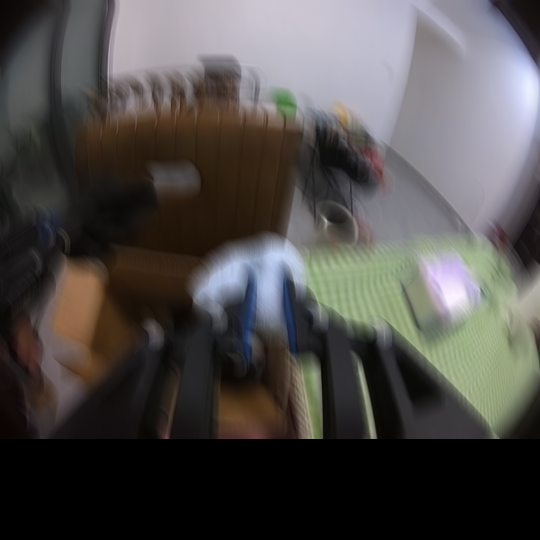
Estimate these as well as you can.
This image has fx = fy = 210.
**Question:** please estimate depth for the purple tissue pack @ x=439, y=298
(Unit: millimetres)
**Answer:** 195 millimetres.

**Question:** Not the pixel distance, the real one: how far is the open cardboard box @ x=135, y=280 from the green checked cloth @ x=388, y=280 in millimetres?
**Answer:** 422 millimetres.

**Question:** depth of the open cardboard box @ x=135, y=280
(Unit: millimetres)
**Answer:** 298 millimetres.

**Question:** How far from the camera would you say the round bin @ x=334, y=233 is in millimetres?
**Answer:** 1061 millimetres.

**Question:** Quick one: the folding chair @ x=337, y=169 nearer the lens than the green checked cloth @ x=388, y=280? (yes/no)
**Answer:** No.

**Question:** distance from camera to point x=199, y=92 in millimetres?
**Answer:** 1152 millimetres.

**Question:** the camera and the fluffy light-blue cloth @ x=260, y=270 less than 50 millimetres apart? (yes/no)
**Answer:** No.

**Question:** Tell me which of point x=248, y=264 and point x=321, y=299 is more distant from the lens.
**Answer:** Point x=321, y=299.

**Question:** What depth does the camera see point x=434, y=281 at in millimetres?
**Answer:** 213 millimetres.

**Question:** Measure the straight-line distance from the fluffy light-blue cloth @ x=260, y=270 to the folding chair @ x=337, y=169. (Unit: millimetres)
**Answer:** 1392 millimetres.

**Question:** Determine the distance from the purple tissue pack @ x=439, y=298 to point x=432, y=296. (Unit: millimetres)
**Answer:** 12 millimetres.

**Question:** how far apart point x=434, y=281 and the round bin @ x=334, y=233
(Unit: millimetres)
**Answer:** 856 millimetres.

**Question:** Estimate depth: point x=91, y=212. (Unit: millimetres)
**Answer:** 111 millimetres.

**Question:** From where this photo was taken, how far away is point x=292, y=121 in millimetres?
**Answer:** 282 millimetres.

